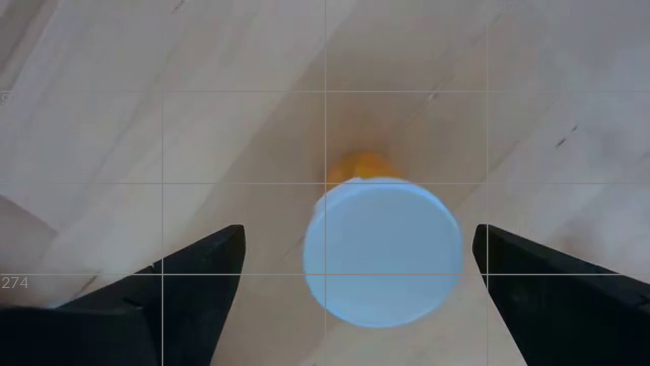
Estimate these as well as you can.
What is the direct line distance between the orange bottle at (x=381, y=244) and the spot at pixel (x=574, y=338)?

0.045 metres

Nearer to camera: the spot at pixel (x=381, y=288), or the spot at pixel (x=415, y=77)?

the spot at pixel (x=381, y=288)

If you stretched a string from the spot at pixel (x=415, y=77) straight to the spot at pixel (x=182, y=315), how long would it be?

0.123 metres

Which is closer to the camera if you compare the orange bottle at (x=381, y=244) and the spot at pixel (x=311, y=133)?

the orange bottle at (x=381, y=244)

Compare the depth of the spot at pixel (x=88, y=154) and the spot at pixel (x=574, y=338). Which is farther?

the spot at pixel (x=88, y=154)

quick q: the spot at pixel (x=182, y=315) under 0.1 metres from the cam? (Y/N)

Y

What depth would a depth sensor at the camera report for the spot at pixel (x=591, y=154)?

0.150 metres

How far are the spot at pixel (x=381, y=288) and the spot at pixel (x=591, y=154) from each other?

0.128 metres

